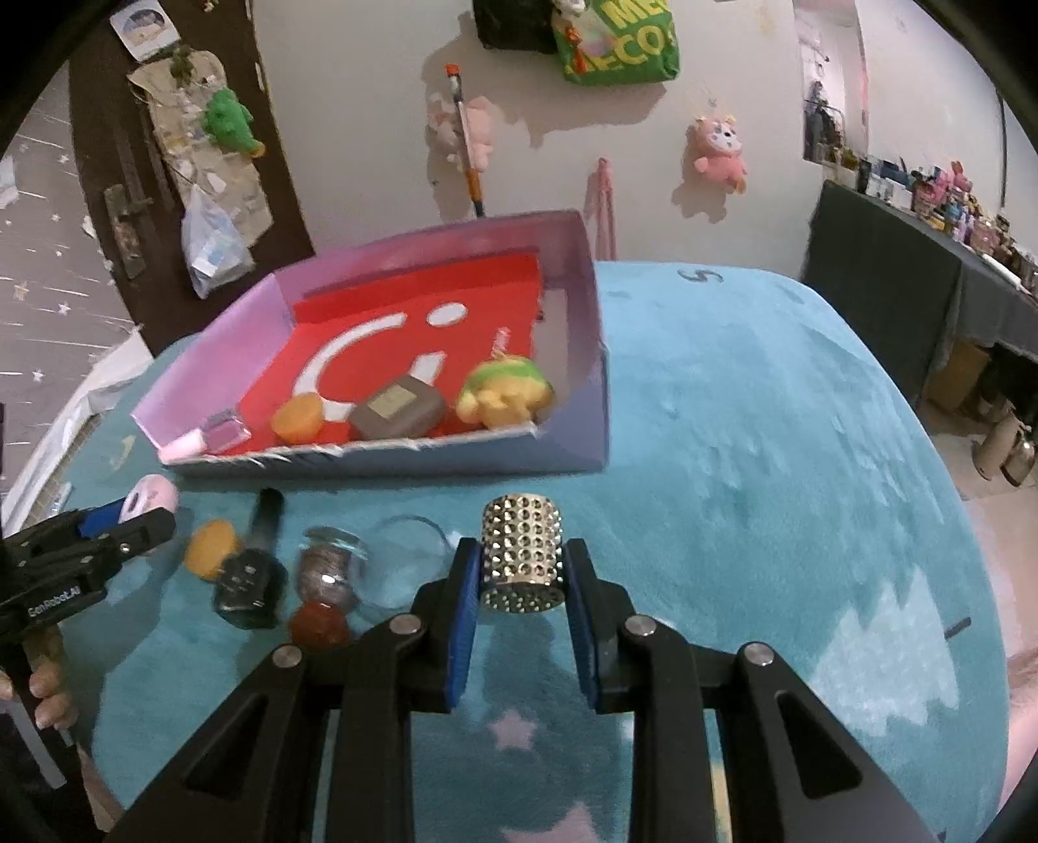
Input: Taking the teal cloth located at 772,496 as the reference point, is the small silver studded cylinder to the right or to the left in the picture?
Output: left
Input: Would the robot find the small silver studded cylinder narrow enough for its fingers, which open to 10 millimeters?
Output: no
